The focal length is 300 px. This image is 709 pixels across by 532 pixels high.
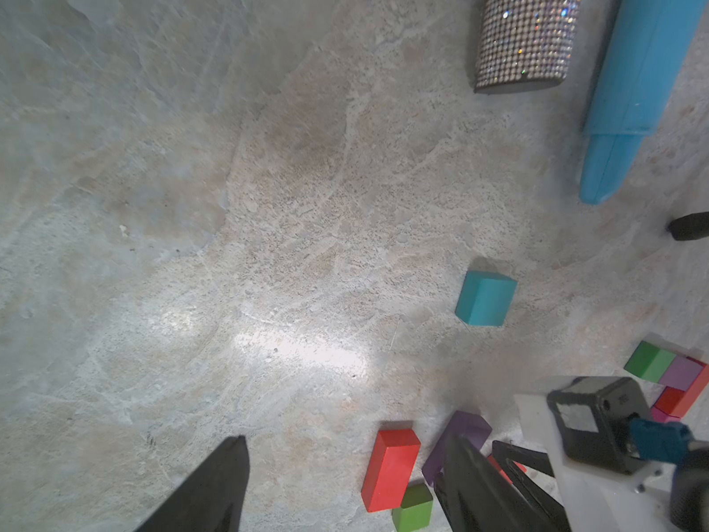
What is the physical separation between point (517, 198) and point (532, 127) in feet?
0.124

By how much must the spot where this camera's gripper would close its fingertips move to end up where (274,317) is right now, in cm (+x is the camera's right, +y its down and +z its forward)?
(-4.2, -2.7, 7.0)

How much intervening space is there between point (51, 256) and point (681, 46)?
30.7 cm

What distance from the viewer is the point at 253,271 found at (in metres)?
0.152

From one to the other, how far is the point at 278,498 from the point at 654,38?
0.331m

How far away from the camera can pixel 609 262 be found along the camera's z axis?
232mm

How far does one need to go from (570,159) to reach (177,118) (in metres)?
0.219

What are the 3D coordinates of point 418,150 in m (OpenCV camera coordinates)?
(0.033, -0.057, 0.160)

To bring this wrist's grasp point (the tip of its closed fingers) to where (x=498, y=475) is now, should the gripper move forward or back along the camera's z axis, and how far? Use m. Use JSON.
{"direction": "back", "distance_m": 0.023}

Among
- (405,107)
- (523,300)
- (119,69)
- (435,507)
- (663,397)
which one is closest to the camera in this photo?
(119,69)

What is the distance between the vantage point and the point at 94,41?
11.1 centimetres

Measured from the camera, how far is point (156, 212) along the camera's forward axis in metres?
0.132

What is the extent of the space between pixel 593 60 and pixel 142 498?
357 mm

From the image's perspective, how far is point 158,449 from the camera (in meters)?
0.165

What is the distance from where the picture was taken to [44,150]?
0.115m

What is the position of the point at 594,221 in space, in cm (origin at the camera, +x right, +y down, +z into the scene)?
(16.9, -2.9, 21.4)

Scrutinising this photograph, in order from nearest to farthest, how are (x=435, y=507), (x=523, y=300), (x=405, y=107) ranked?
(x=405, y=107) < (x=523, y=300) < (x=435, y=507)

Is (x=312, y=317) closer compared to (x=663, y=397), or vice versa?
(x=312, y=317)

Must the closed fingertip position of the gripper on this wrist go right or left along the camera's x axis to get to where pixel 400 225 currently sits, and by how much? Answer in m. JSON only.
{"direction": "right", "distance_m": 0.028}

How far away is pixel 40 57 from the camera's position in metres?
0.107

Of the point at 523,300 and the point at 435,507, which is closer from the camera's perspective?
the point at 523,300

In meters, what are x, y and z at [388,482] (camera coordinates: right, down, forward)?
(0.025, 0.147, 0.210)

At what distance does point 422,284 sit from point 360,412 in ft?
0.306

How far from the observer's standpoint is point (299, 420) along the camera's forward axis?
188 millimetres

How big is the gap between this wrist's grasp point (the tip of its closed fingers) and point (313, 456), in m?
0.131

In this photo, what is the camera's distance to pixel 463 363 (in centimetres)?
21.8
